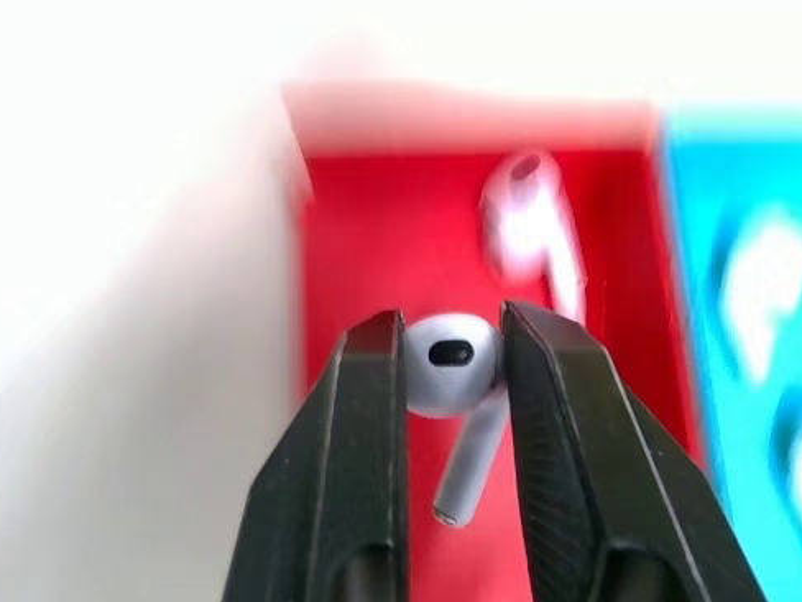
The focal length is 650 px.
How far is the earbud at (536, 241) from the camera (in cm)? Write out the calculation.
Real span ≈ 2.3 cm
Edges: (489, 251), (576, 233)
Span in pixels = √((576 − 489)² + (251 − 233)²) = 89 px
Distance from the camera = focal length × real span ÷ span in pixels = 650 × 2.3 ÷ 89 = 16.8 cm
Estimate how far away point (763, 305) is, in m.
0.170
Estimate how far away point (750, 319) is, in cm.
16.9
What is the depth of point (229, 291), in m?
0.162
